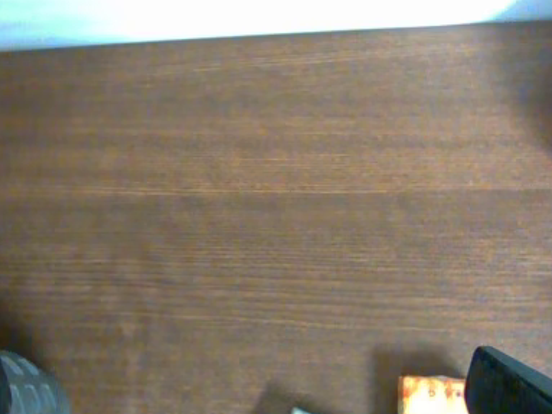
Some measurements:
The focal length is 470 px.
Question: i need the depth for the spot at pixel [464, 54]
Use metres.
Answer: 0.407 meters

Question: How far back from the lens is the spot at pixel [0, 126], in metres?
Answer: 0.409 meters

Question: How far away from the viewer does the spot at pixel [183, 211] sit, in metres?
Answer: 0.378 meters

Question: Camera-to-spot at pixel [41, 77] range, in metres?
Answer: 0.422 meters

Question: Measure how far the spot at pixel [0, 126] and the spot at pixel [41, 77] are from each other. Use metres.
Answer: 0.059 meters

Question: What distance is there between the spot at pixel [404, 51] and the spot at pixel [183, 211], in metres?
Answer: 0.232 meters

